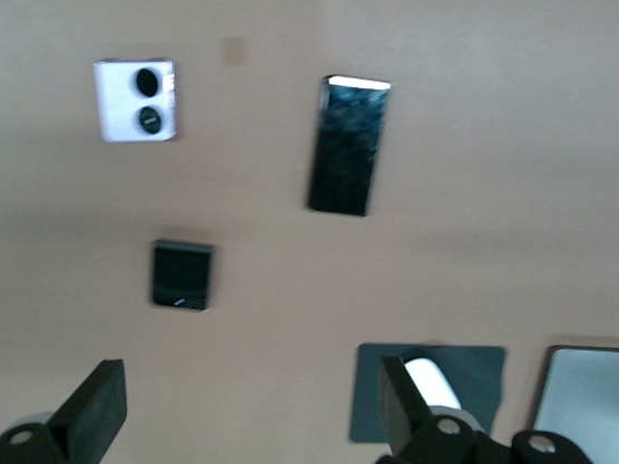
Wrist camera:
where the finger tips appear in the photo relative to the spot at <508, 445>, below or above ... above
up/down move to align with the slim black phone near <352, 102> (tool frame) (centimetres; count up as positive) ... 14.8
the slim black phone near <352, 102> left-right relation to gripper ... right
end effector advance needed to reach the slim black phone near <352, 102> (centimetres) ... 33.0
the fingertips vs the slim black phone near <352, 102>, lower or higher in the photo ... lower
